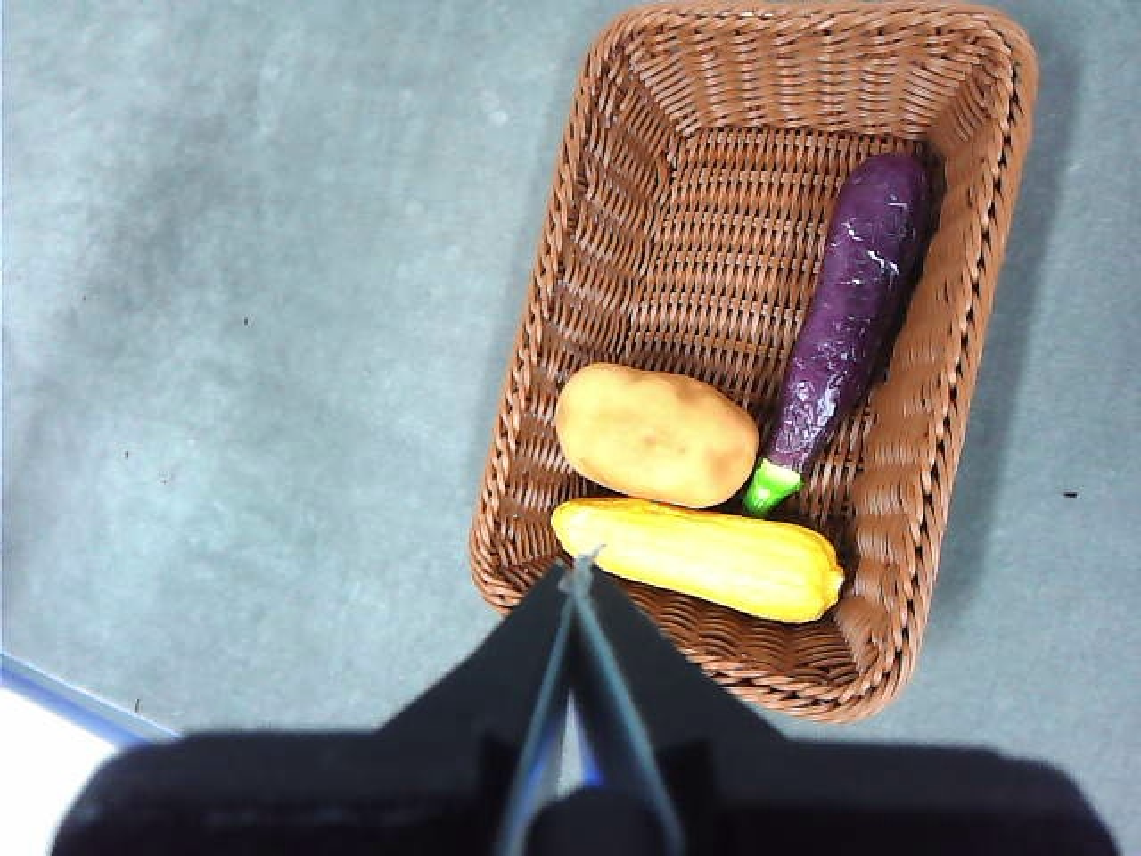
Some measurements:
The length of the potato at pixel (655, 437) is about 3.6 inches.
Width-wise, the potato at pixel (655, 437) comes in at 2.2 inches.
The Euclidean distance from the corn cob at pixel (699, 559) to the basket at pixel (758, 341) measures 4.4 inches.
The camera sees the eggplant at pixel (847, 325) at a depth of 13.4 inches.
